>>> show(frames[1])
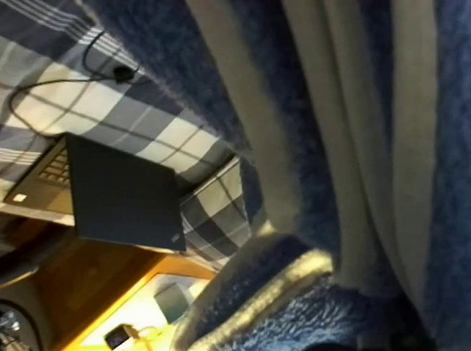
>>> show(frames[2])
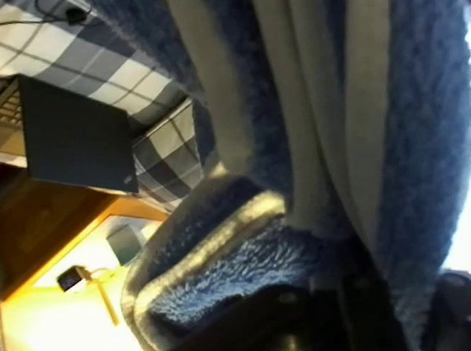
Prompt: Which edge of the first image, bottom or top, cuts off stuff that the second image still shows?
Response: bottom

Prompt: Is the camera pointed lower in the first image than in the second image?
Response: no

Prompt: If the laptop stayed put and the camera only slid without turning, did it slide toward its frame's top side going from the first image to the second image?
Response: no

